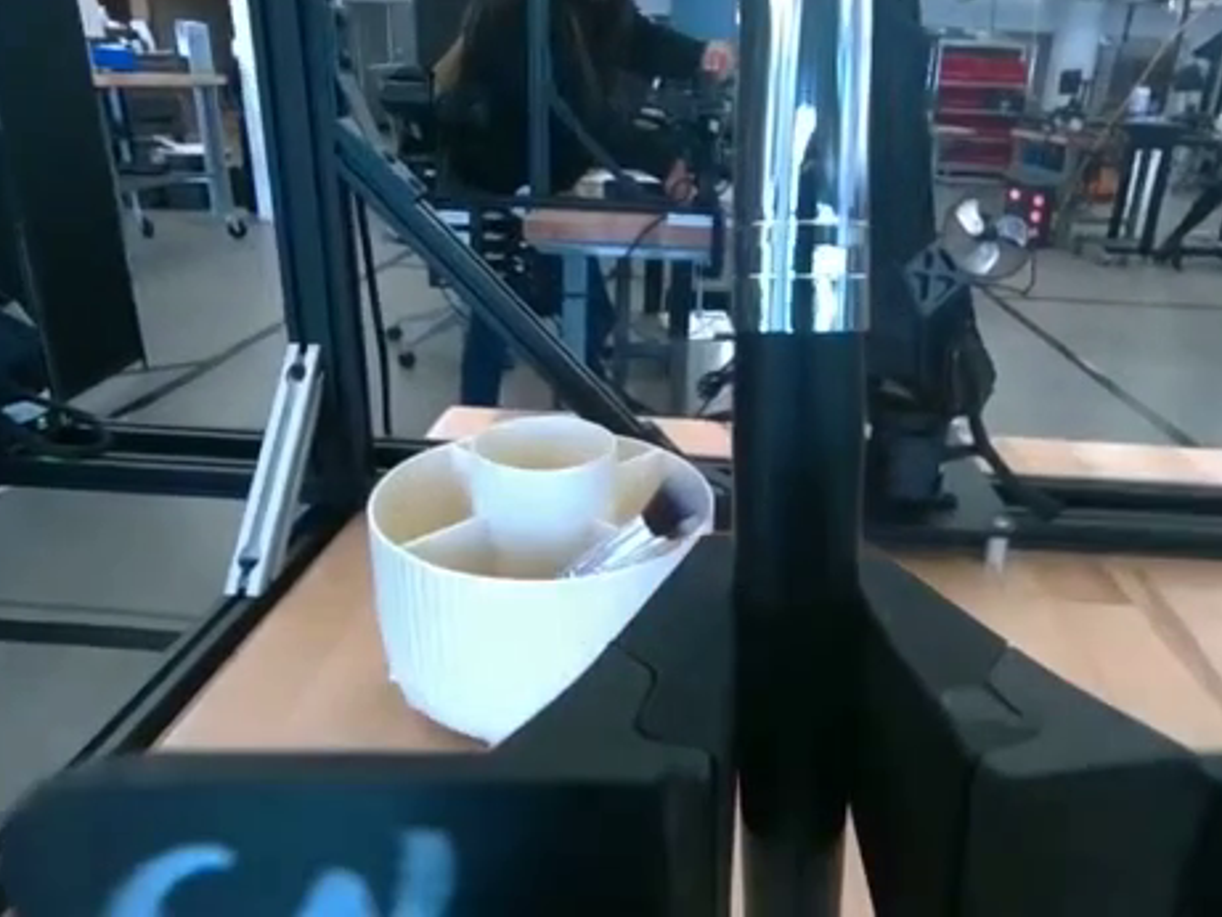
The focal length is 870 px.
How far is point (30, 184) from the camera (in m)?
2.39
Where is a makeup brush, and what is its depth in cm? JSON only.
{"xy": [664, 523], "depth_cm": 34.5}
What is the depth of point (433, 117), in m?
1.77
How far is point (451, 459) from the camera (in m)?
0.41
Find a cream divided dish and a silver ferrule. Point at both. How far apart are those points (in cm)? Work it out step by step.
Cream divided dish: at (504, 502), depth ≈ 35.3 cm
Silver ferrule: at (804, 46), depth ≈ 7.9 cm
Offset across the image ≈ 10.3 cm
Depth offset = 35.3 − 7.9 = 27.4 cm
Straight-line distance = √(offset across the image² + depth offset²) = √(10.3² + 27.4²) = 29.3 cm
